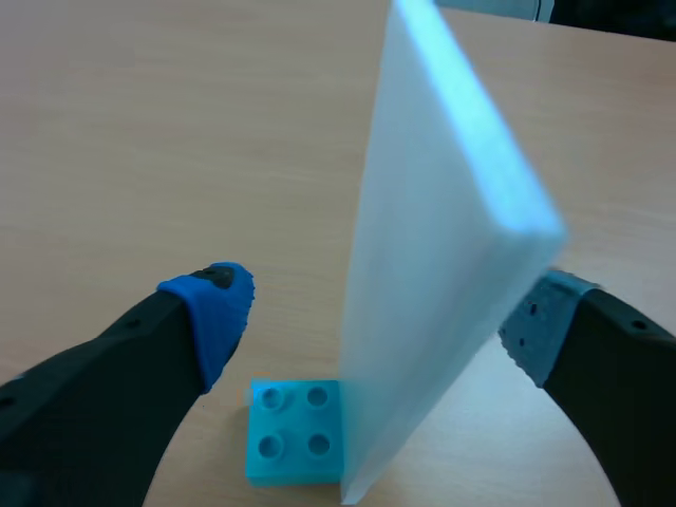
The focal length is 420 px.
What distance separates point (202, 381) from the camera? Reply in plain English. The depth is 4.2 inches.
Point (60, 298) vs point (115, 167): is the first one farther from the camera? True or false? False
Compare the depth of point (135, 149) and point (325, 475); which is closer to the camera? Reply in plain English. Point (325, 475) is closer.
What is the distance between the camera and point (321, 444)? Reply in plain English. It's about 5.6 inches away.
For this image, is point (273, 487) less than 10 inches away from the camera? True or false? True
